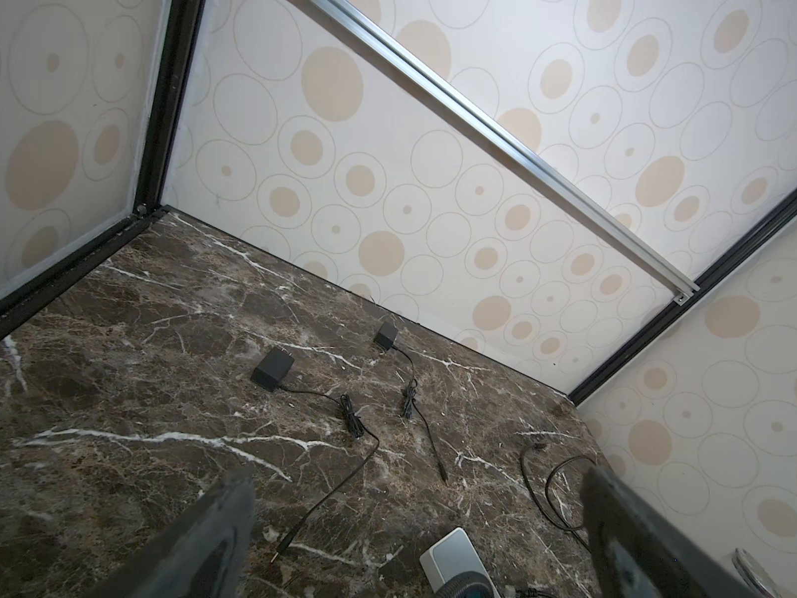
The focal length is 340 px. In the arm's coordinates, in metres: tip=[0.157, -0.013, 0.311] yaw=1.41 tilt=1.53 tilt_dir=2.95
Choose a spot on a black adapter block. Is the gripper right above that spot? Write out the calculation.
Black adapter block: pixel (271, 369)
Where the gripper would land: below the picture
Offset right in the picture ≈ -0.041 m
Offset up in the picture ≈ 0.296 m
Picture right, in the arm's axes = (cos(yaw), sin(yaw)) = (cos(1.41), sin(1.41)) = (0.160, 0.987)
Picture up, in the arm's axes = (-sin(yaw), cos(yaw)) = (-0.987, 0.160)
Move = offset right × picture right + offset up × picture up = -0.041 × (0.160, 0.987) + 0.296 × (-0.987, 0.160) = (-0.299, 0.007) m
Target = tip + move = (0.157, -0.013) + (-0.299, 0.007) = (-0.142, -0.006) m
Distance to move = √((-0.299)² + 0.007²) = 0.299 m
Lined up (within 0.02 m)? 0.299 ≥ 0.02, so no
